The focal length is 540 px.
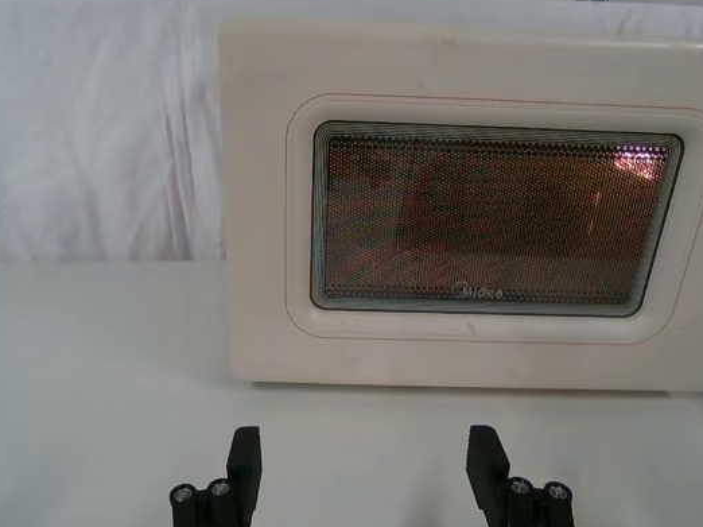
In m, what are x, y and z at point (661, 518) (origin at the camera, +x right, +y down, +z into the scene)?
(0.175, 0.143, 0.304)

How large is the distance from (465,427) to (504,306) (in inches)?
3.44

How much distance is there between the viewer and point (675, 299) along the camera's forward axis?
0.39 m

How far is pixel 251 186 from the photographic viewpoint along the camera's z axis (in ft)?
1.04

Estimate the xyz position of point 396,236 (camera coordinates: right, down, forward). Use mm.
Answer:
(29, -18, 349)

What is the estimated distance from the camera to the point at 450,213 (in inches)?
13.63

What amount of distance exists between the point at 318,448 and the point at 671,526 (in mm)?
205

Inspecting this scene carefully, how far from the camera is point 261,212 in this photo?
12.80 inches

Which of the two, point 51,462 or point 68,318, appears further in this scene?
point 68,318

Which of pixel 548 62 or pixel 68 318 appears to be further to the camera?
pixel 68 318

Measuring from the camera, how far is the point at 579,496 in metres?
0.31

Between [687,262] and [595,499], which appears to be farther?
[687,262]

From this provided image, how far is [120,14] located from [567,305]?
0.55 m

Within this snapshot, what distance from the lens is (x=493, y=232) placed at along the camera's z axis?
35.4 cm

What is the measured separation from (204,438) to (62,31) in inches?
19.22

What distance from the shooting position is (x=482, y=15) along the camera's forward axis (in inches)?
24.67

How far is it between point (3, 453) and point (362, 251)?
261 mm

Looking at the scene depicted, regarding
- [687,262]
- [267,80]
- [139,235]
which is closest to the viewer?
[267,80]

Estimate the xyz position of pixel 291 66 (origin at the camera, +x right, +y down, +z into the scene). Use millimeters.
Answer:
(-33, -109, 294)

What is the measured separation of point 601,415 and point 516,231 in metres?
0.15

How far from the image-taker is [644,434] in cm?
36.6

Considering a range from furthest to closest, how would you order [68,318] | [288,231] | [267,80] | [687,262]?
[68,318] > [687,262] > [288,231] > [267,80]

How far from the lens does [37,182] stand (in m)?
0.62
